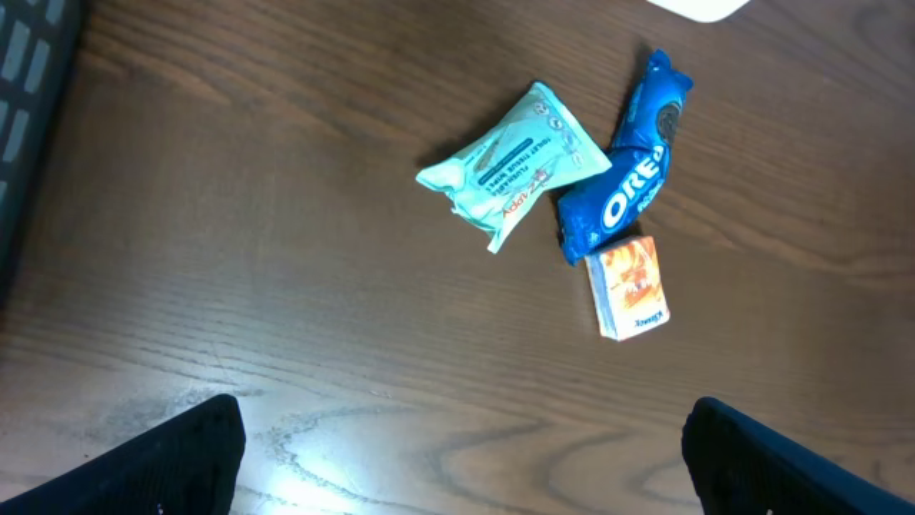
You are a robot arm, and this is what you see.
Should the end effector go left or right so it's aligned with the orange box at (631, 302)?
right
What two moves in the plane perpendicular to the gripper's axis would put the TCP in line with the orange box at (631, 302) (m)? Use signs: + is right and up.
[0.133, -0.119]
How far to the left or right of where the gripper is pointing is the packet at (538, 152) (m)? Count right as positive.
0.053
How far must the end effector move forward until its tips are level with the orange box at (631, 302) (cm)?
24.1
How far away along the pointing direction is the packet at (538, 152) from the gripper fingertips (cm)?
24.8
